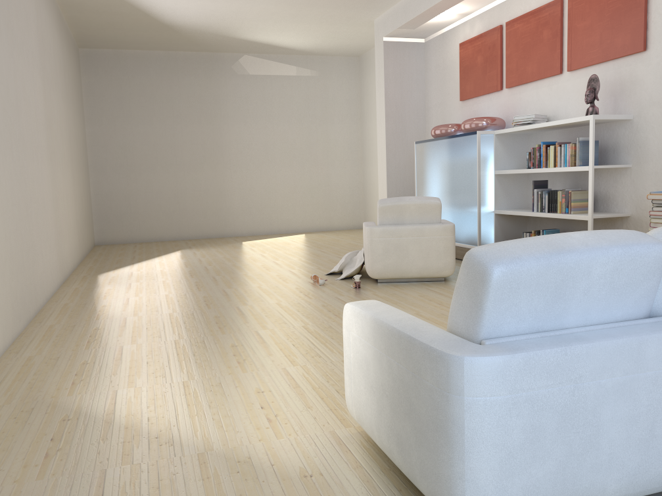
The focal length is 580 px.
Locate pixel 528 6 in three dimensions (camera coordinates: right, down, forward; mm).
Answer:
(2299, -2821, 6812)

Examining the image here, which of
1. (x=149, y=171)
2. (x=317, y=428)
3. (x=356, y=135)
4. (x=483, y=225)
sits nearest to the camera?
(x=317, y=428)

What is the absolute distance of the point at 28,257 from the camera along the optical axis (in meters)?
4.80

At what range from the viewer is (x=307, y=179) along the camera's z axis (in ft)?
39.5

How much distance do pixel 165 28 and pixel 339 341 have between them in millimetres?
7492

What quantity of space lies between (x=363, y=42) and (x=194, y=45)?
3.10 m

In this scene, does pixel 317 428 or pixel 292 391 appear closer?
pixel 317 428

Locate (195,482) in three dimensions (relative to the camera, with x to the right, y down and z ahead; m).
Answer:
(-0.48, 0.83, 2.05)

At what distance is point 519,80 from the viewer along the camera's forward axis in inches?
276

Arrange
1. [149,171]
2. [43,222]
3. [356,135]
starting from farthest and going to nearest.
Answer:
[356,135] > [149,171] > [43,222]

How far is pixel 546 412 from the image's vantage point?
159cm

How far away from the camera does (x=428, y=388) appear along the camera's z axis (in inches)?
65.5

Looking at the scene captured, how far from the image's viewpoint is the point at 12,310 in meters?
4.13

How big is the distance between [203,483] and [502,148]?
579 centimetres

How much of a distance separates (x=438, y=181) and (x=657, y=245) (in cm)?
608

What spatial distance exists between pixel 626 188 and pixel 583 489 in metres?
4.66

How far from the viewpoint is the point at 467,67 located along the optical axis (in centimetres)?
807

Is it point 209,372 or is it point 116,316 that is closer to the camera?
point 209,372

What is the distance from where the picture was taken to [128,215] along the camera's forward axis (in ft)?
36.2

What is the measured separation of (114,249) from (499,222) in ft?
21.6

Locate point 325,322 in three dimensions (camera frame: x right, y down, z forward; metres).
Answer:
(-0.04, 0.55, 4.33)

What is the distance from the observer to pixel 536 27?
6.64m

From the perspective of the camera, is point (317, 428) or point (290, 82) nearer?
point (317, 428)
